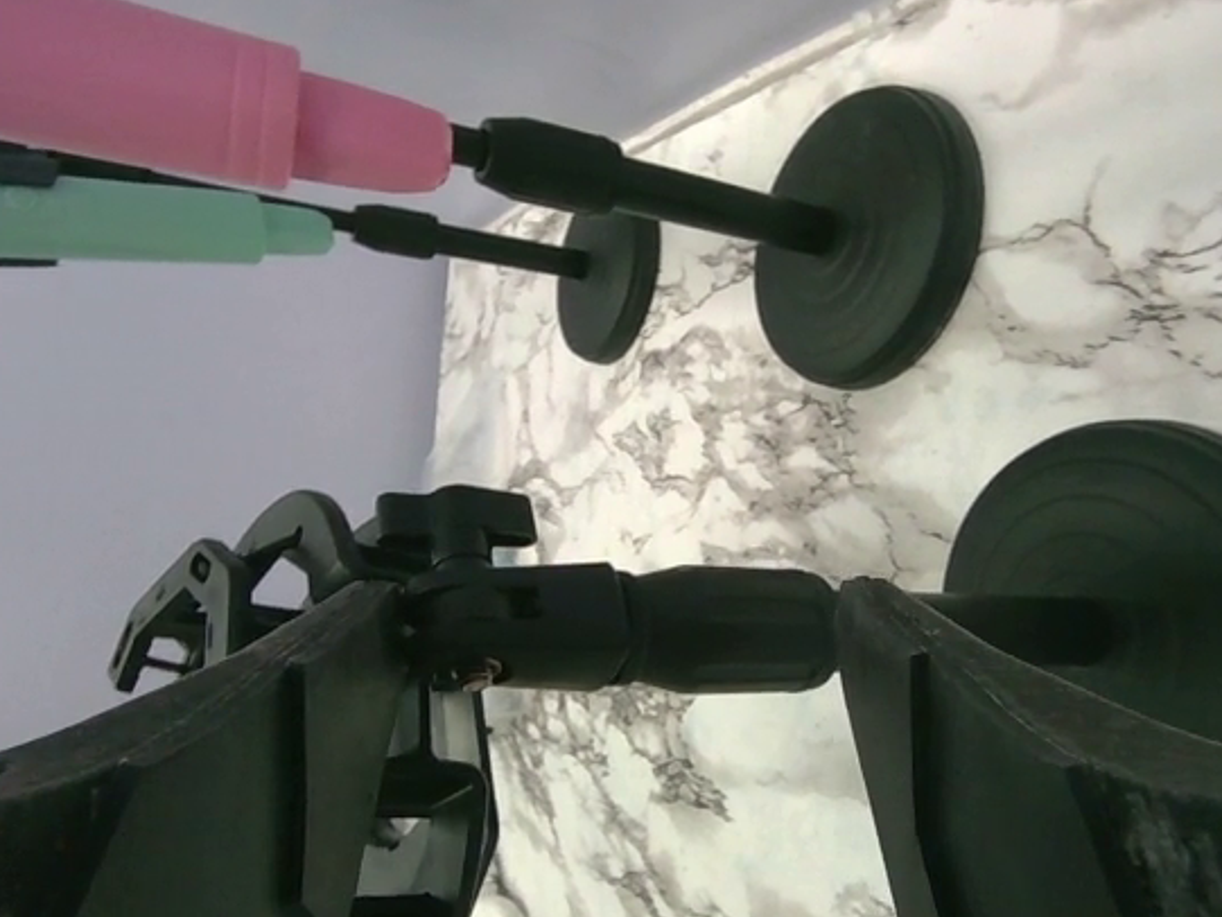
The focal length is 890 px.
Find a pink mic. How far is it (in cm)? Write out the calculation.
Pixel: (53, 66)
Endpoints: (159, 168), (200, 22)
Size in pixels = sqrt((200 - 159)**2 + (168 - 22)**2) = 152 px
Real size ~ 3.1 cm
Depth = focal length * real size / size in pixels = 890 * 3.1 / 152 = 18.2 cm
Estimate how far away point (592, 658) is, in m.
0.151
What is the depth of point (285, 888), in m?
0.099
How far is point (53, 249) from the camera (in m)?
0.353
